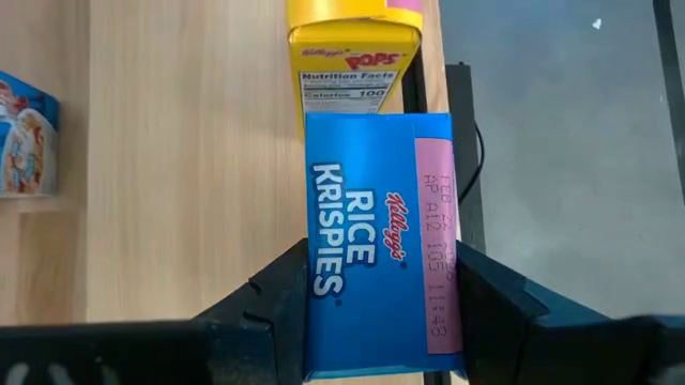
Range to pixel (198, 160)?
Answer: That's 21.7 cm.
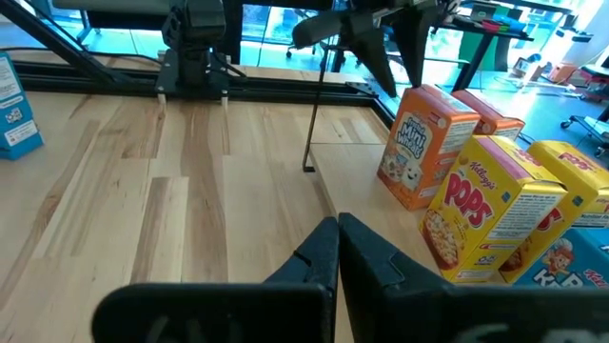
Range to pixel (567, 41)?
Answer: That's 395.5 cm.
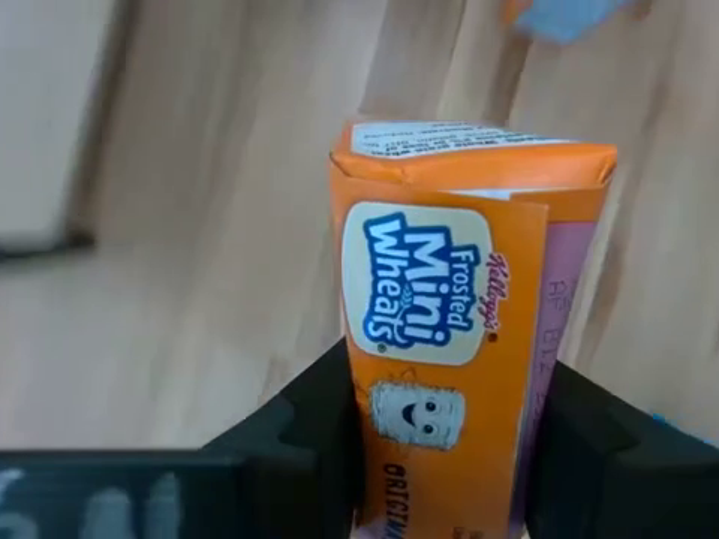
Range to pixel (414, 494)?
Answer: That's 7.3 cm.
